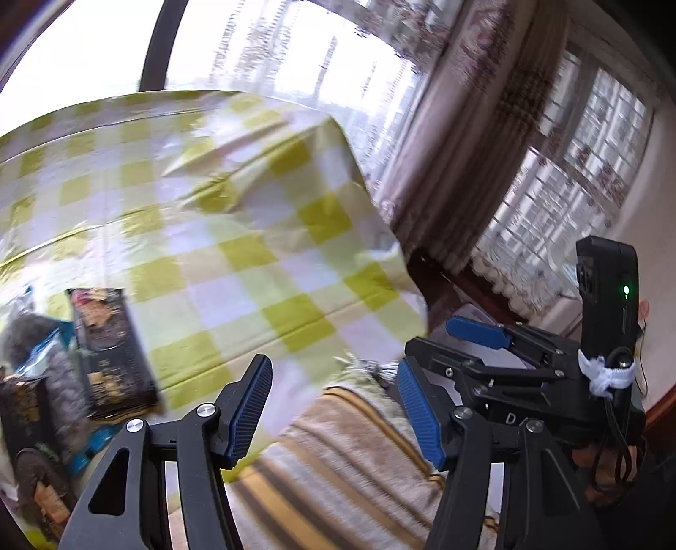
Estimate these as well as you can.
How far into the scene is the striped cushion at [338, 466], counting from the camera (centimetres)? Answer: Roughly 12.1 cm
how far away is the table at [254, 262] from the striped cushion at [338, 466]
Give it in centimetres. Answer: Roughly 22.8 cm
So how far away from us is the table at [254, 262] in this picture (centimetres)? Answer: Roughly 28.5 cm
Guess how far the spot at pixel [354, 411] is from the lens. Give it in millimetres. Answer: Roughly 157 mm
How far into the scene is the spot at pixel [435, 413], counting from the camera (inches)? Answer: Roughly 2.9 in
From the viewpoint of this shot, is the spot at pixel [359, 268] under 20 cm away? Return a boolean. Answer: False
